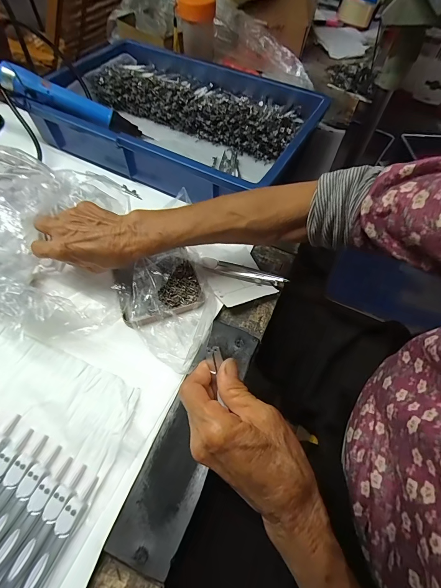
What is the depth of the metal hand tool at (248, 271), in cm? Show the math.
Edge pixels: (199, 262), (287, 283)
Real span across the line of sight ≈ 11.2 cm
Span in pixels = √((287 - 199)² + (283 - 262)²) = 90 px
Focal length ≈ 300 px
Distance from the camera = focal length · real span / span in pixels = 300 · 11.2 / 90 = 37.3 cm
